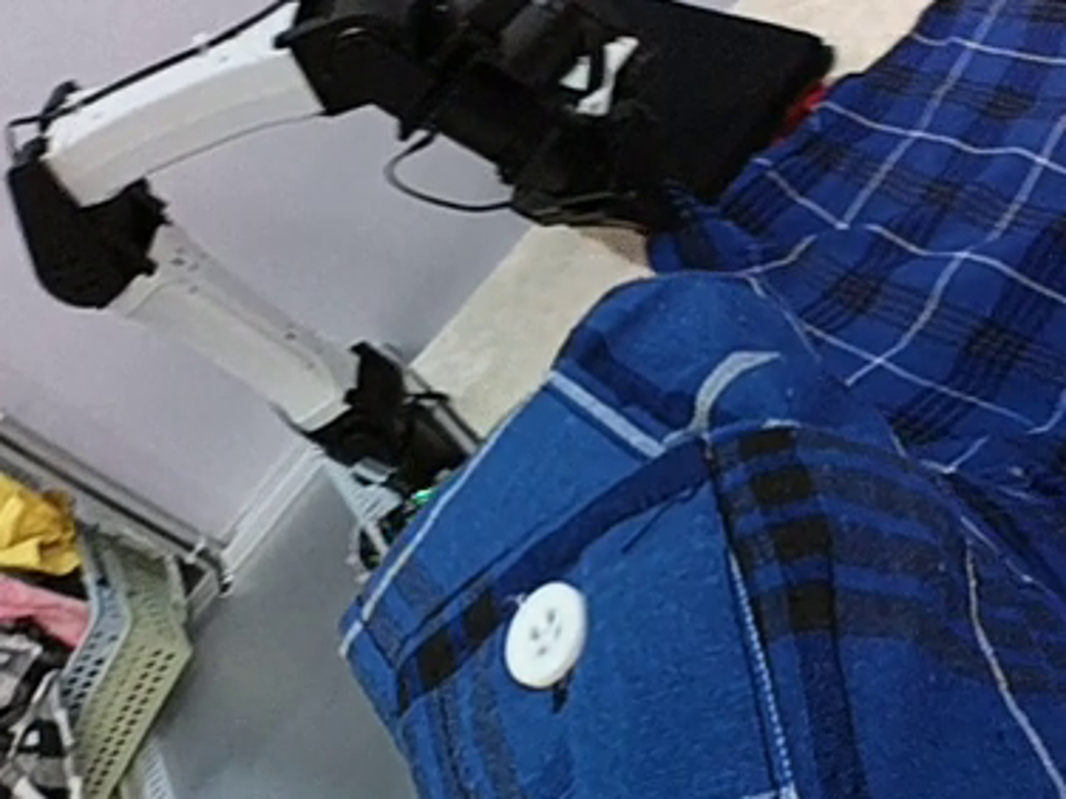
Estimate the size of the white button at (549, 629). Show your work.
True size ≈ 1.2 cm
Endpoints: (523, 684), (571, 587)
Size in the image = sqrt((571 - 523)^2 + (684 - 587)^2) = 108 px
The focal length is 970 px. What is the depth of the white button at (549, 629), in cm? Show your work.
Distance = focal length * true size / size in the image = 970 * 1.2 / 108 = 10.8 cm
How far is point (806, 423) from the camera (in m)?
0.112
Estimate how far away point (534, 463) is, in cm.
12.7
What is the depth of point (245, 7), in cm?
77.5
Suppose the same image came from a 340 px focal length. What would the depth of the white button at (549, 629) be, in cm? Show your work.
Distance = focal length * true size / size in the image = 340 * 1.2 / 108 = 3.8 cm
